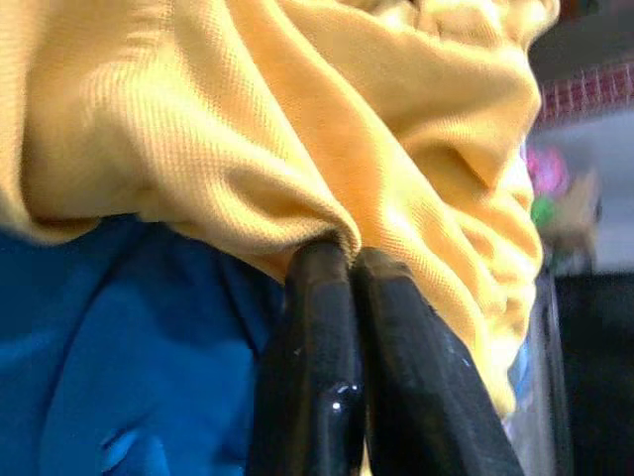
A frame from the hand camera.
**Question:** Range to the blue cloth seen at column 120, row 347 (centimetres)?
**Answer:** 11.0 cm.

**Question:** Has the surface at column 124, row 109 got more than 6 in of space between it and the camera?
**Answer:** no

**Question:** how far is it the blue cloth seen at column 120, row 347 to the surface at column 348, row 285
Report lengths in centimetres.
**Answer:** Estimated: 7.3 cm.

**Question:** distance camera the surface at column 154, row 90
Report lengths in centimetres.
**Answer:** It's 7.3 cm away.

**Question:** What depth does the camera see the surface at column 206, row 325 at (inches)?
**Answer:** It's about 4.8 in away.

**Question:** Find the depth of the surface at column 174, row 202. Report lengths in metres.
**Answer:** It's 0.076 m away.

